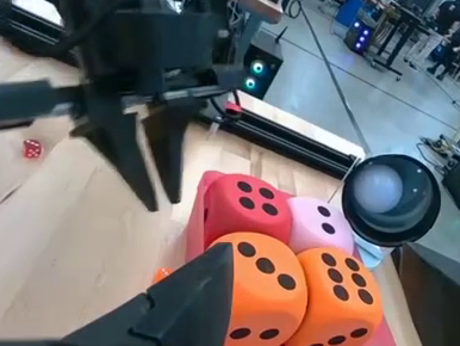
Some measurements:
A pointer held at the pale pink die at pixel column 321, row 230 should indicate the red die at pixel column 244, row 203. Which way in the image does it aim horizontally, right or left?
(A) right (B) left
(B) left
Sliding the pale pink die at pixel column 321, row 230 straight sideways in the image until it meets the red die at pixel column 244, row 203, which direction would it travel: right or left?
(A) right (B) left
(B) left
